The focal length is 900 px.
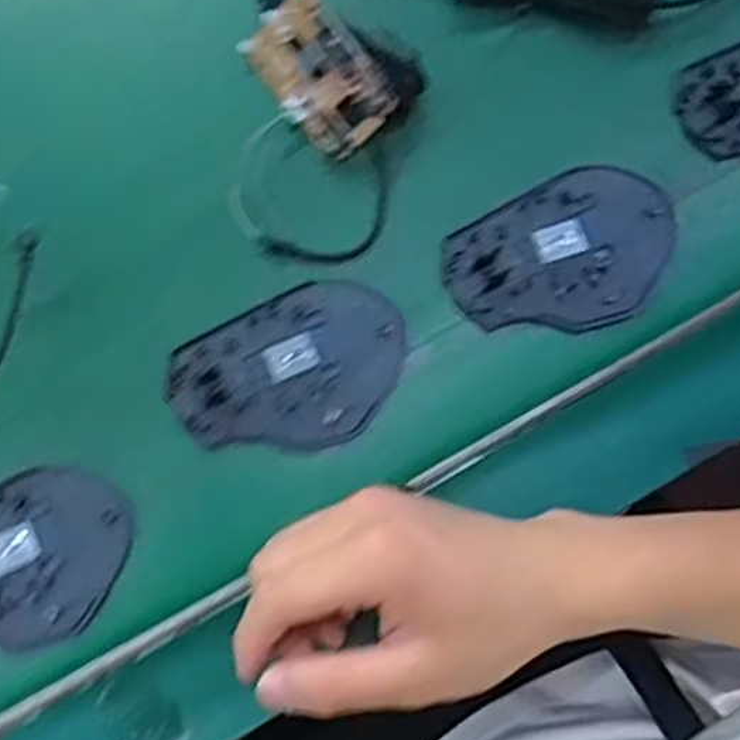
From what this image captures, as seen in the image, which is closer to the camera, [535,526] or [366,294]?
[535,526]

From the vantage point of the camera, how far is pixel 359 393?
417mm

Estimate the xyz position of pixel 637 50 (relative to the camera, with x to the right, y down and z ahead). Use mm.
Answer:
(133, -160, 456)

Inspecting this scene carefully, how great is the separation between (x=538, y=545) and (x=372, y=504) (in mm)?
75

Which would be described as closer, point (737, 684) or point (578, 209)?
point (578, 209)

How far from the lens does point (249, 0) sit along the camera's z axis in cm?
45.9

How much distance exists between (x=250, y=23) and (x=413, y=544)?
283 mm

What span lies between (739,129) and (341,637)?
30.8 cm

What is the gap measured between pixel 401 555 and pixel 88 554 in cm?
15.5

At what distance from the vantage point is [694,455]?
41.5 centimetres

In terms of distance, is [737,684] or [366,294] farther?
[737,684]

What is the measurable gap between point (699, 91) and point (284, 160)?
208 millimetres

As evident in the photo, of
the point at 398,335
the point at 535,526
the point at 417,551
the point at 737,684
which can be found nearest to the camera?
the point at 417,551

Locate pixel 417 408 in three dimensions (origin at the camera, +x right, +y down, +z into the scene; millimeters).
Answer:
(22, 18, 422)

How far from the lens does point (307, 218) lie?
1.418ft

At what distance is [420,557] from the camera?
0.328m

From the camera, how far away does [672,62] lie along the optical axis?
454 mm

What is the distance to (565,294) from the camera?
0.427 meters

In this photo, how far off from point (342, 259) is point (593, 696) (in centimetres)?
28.9

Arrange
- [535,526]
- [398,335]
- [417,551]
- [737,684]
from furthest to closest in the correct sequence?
[737,684], [398,335], [535,526], [417,551]

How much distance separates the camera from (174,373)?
1.360ft

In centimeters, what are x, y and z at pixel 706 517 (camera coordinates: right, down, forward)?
(14.4, 6.3, 39.6)

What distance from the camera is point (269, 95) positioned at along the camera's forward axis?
450 millimetres
